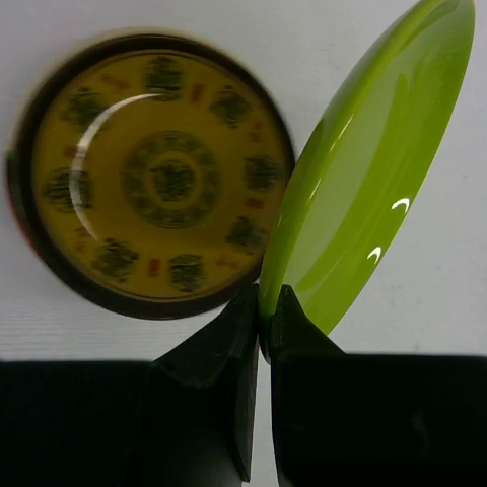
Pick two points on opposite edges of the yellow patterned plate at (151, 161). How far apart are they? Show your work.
Actual span ≈ 14.8 cm
Opposite edges: (104, 306), (190, 41)
Span in pixels = sqrt((190 - 104)^2 + (306 - 41)^2) = 279 px
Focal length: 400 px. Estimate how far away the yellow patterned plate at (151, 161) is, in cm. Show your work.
Distance = focal length * actual span / span in pixels = 400 * 14.8 / 279 = 21.2 cm
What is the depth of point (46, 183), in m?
0.190
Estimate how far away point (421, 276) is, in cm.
37.2
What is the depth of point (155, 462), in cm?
4.4
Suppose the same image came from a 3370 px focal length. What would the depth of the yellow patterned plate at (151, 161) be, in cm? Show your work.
Distance = focal length * actual span / span in pixels = 3370 * 14.8 / 279 = 178.8 cm
